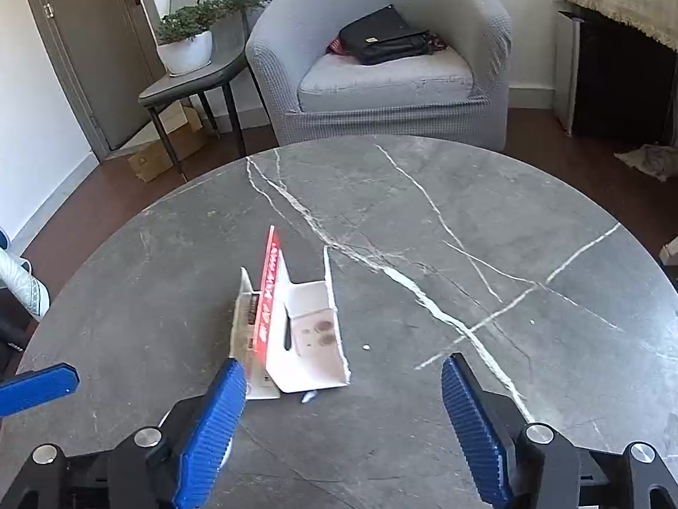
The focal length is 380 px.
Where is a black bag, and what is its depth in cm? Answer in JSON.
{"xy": [375, 39], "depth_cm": 102.0}
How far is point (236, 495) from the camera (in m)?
0.146
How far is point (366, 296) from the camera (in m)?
0.217
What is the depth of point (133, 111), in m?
2.197
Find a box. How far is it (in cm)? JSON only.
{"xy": [287, 345], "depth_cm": 19.5}
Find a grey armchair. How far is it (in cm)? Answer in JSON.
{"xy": [451, 94], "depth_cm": 89.7}
